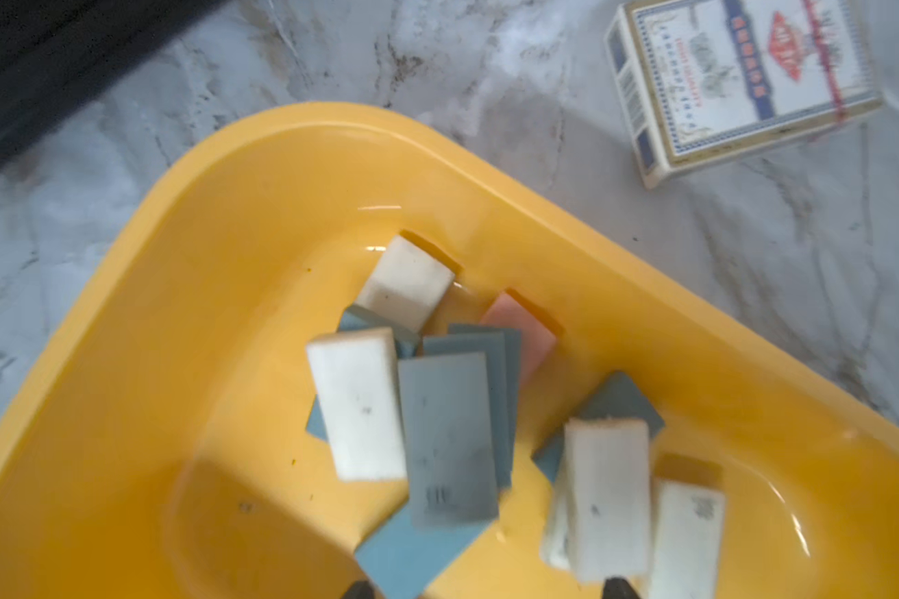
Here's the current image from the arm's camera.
Q1. 3.4 cm of clearance, enough for the grey rectangular eraser seen at [442, 383]? True or false?
A1. true

Q2. The white eraser seen at [351, 360] is how far from the grey rectangular eraser seen at [442, 383] (cm)? Digits only.
A2. 2.8

Q3. Estimate how far from the lens the grey rectangular eraser seen at [442, 383] is. (in cm) Digits only.
A3. 12.7

